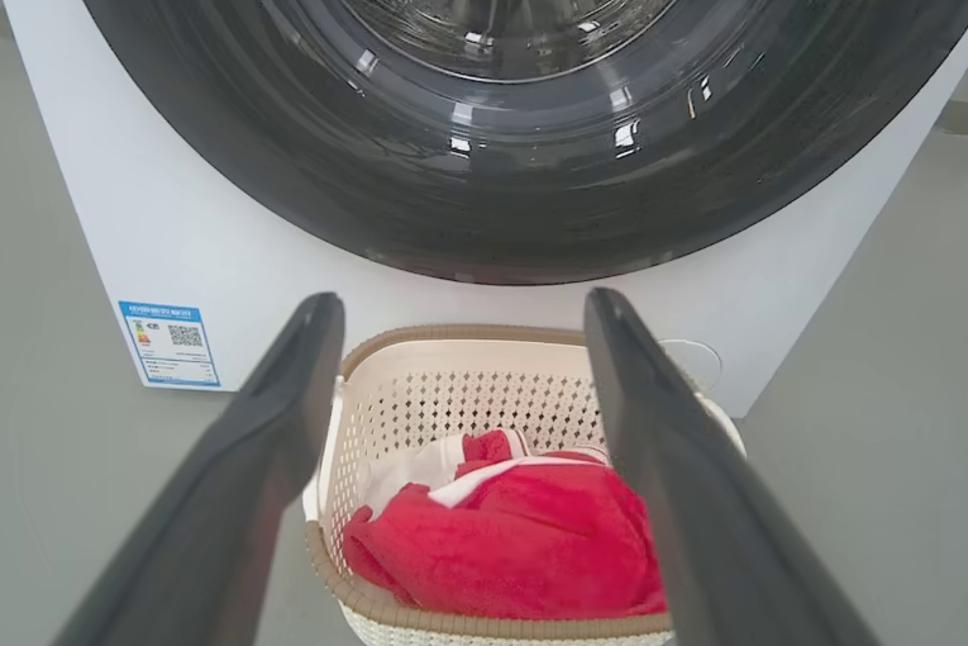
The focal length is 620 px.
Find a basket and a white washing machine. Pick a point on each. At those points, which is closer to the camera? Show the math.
Basket: at (438, 383), depth ≈ 56.6 cm
White washing machine: at (499, 37), depth ≈ 43.3 cm
Comparison: 43.3 < 56.6
Closer: white washing machine
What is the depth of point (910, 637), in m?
0.517
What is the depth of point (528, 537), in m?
0.449
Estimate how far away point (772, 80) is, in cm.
37.7
